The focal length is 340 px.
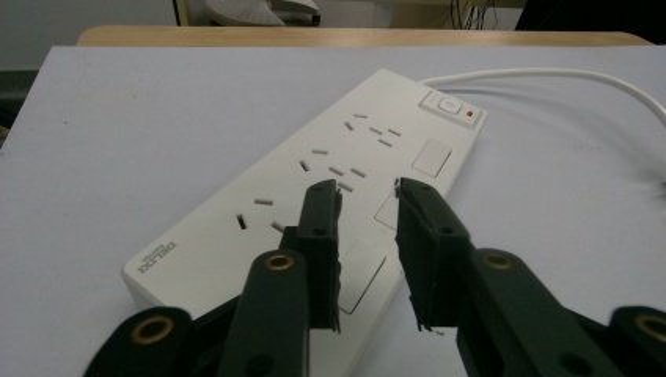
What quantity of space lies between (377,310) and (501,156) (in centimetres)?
17.1

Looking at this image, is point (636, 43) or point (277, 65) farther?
point (636, 43)

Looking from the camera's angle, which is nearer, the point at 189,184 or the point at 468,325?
the point at 468,325

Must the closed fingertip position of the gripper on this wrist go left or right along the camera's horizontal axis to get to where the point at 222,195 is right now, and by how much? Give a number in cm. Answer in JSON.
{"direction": "left", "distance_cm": 5.8}

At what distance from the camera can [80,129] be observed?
199mm

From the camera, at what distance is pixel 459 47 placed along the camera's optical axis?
0.37 m

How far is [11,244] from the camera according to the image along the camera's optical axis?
0.477 feet

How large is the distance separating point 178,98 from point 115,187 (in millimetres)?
87

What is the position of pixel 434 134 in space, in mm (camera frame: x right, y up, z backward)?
(60, 33, -204)

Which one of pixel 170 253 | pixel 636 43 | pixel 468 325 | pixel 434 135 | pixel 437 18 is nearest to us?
pixel 468 325

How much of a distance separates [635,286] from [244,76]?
0.920 ft

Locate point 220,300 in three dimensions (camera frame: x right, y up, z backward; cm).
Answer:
(-3.9, -3.9, -11.7)

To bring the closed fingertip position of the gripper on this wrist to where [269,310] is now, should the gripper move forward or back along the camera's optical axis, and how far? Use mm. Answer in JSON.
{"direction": "back", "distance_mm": 54}

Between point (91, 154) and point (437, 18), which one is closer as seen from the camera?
point (91, 154)

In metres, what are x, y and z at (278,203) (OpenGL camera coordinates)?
(-0.024, -0.006, -0.150)

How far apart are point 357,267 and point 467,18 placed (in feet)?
5.38

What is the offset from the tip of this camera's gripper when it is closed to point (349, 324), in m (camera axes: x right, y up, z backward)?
(-0.004, -0.039, -0.004)

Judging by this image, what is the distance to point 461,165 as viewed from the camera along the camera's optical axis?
187mm

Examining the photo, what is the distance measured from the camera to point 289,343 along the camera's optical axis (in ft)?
0.17

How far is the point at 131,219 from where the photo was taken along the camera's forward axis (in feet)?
0.53

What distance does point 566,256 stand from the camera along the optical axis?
18.4 centimetres

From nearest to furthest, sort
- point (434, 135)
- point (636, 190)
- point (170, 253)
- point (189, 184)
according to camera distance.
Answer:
point (170, 253)
point (189, 184)
point (434, 135)
point (636, 190)

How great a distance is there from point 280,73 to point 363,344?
8.88 inches

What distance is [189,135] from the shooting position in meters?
0.21

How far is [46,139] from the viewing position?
7.50 inches

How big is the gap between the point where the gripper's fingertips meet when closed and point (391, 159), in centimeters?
7.5
